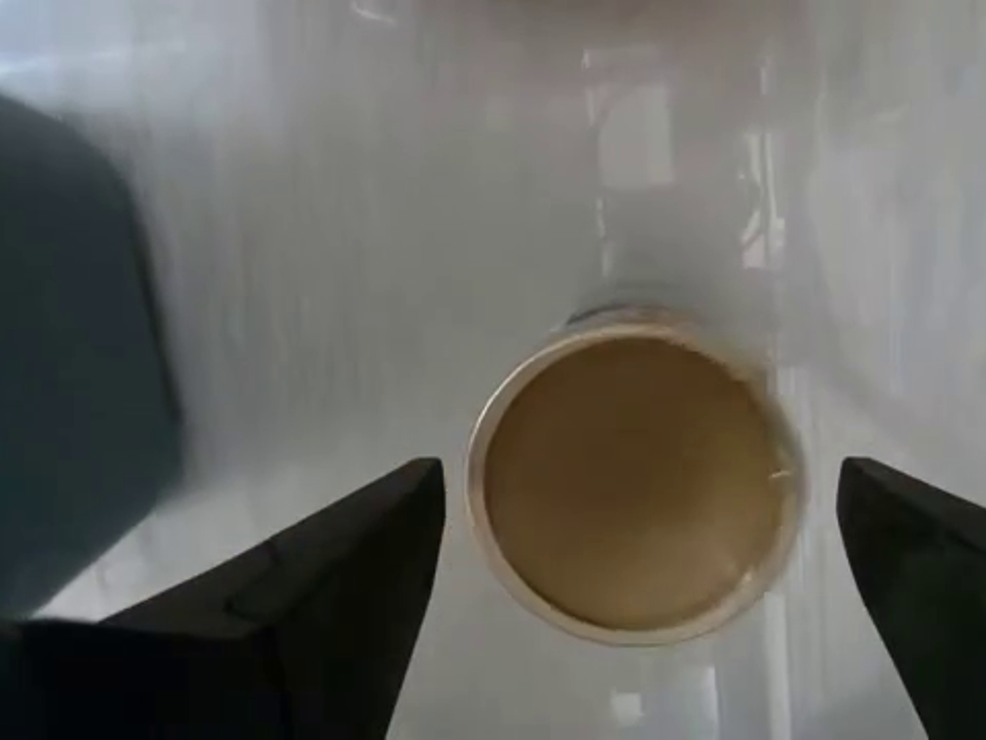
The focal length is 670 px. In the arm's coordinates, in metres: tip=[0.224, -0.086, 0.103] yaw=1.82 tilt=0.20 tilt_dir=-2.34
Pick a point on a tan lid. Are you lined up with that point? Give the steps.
Tan lid: at (633, 477)
Spot straight below the gripper: (649, 489)
Offset right in the image ≈ -0.003 m
Offset up in the image ≈ 0.002 m
Image right, in the arm's axes = (cos(yaw), sin(yaw)) = (cos(1.82), sin(1.82)) = (-0.247, 0.969)
Image up, in the arm's axes = (-sin(yaw), cos(yaw)) = (-0.969, -0.247)
Move = offset right * image right + offset up * image up = -0.003 * (-0.247, 0.969) + 0.002 * (-0.969, -0.247) = (-0.001, -0.003) m
Goal = tip + move = (0.224, -0.086) + (-0.001, -0.003) = (0.223, -0.089) m
Length of the move = sqrt((-0.001)^2 + (-0.003)^2) = 0.003 m
Lined up (within 0.02 m)? 0.003 < 0.02, so yes
